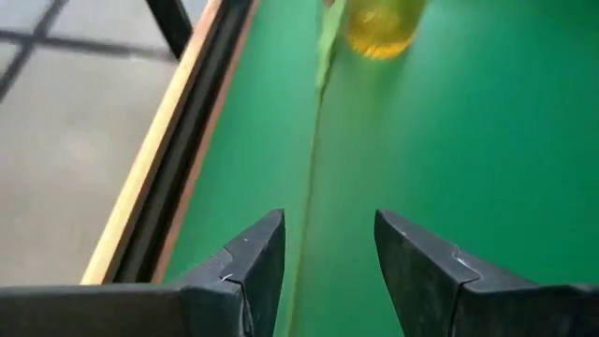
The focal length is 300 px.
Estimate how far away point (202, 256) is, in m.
0.20
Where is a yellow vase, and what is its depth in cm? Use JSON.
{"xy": [380, 22], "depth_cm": 24.1}
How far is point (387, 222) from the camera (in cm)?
9.1
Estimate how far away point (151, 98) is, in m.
1.27
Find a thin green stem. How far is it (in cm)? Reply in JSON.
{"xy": [314, 160], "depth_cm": 22.1}
